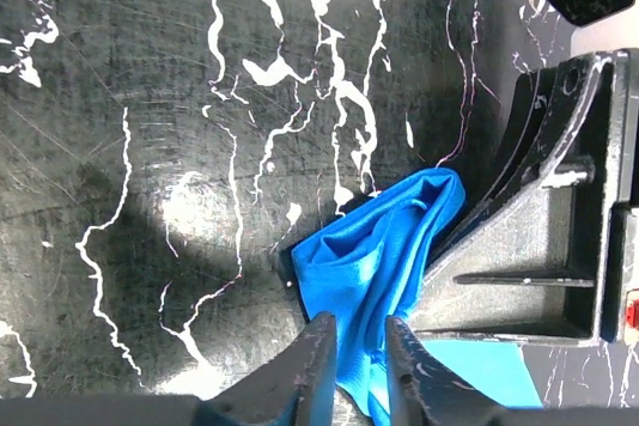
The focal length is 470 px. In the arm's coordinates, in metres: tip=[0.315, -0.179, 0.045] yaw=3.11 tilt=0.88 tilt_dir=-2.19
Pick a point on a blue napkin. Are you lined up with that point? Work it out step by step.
Blue napkin: pixel (360, 267)
Going straight down, the gripper lands at: (327, 309)
Error right in the image ~ 0.009 m
Error up in the image ~ 0.015 m
Image right, in the arm's axes = (cos(yaw), sin(yaw)) = (cos(3.11), sin(3.11)) = (-1.000, 0.032)
Image up, in the arm's axes = (-sin(yaw), cos(yaw)) = (-0.032, -1.000)
Move = error right * image right + error up * image up = 0.009 * (-1.000, 0.032) + 0.015 * (-0.032, -1.000) = (-0.009, -0.015) m
New position = tip + move = (0.315, -0.179) + (-0.009, -0.015) = (0.306, -0.194) m
Length of the move = sqrt((-0.009)**2 + (-0.015)**2) = 0.017 m
Lined up (within 0.02 m)? 0.017 < 0.02, so yes
